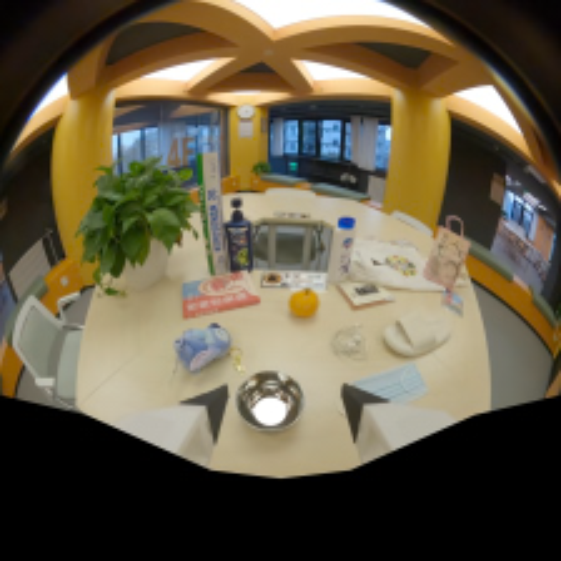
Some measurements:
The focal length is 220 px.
depth of pixel (394, 324) (centimetres)	49.3
distance from camera to pixel (199, 296) (centimetres)	57.8
white slipper (x, y)	(416, 334)
steel bowl position in the image	(269, 399)
pixel of the round cream table	(126, 356)
